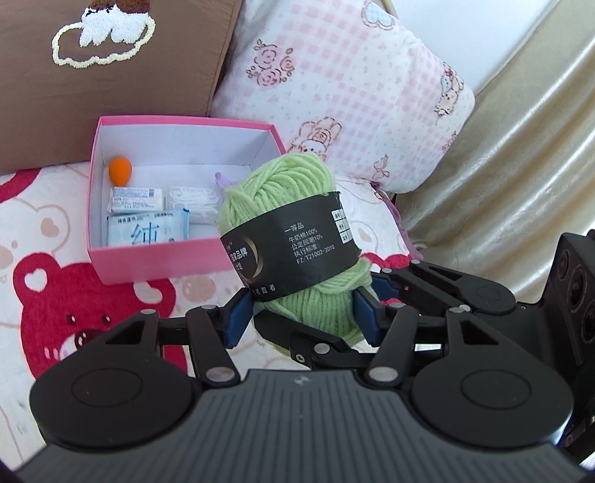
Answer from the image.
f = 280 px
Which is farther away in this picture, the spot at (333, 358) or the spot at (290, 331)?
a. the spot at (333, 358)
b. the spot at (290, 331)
b
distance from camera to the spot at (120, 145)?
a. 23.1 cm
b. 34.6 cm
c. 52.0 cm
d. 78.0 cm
b
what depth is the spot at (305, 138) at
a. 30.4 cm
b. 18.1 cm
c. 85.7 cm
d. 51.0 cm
d
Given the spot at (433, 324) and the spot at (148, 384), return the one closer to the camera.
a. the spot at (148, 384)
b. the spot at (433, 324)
a
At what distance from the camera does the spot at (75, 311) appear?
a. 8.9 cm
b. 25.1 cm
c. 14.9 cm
b
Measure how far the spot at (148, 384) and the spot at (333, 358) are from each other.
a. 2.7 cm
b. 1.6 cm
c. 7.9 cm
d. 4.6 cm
c
